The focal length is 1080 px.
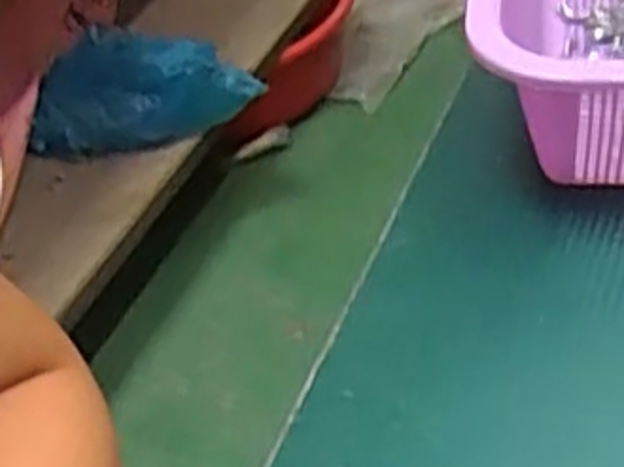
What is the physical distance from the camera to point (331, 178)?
159.0 cm

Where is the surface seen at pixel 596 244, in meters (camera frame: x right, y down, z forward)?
(0.110, 0.004, 0.412)

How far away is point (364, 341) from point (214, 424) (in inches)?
37.96

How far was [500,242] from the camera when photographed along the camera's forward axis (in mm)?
425

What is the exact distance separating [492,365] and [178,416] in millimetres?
1014

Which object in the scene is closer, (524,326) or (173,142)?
(524,326)

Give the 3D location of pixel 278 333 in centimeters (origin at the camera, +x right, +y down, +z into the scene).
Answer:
(-4.3, 13.1, 140.4)

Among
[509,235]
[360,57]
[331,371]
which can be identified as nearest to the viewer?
[331,371]

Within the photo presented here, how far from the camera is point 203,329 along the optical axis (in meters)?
1.462

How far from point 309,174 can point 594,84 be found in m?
1.250

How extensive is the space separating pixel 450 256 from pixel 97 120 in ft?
3.212

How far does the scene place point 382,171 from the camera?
1.566 m

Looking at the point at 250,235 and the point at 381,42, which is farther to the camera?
the point at 381,42

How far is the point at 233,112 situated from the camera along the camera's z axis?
129.4cm

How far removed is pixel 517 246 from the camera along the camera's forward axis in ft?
1.387

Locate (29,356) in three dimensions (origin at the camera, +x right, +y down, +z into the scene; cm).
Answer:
(-8.9, 3.9, 34.7)

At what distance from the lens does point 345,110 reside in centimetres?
167.3

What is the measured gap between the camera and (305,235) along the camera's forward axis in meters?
1.494

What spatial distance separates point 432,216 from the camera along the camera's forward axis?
43.9 centimetres

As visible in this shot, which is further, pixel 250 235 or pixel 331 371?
pixel 250 235

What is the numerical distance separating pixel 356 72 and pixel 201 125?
472 millimetres

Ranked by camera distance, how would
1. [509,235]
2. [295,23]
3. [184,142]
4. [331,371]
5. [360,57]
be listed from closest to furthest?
[331,371]
[509,235]
[184,142]
[295,23]
[360,57]

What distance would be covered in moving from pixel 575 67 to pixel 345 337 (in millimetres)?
128
